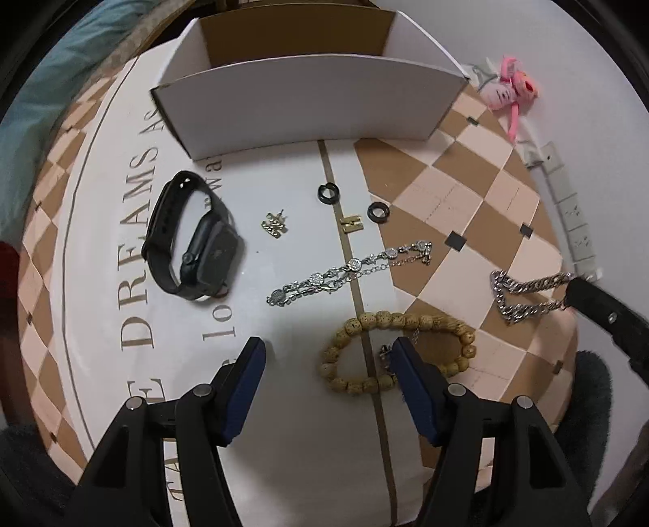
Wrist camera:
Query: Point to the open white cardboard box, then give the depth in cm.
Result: (300, 97), 11.3 centimeters
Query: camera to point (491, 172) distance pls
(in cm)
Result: About 16.7 centimeters
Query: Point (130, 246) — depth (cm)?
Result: About 12.7 centimeters
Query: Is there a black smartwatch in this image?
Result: Yes
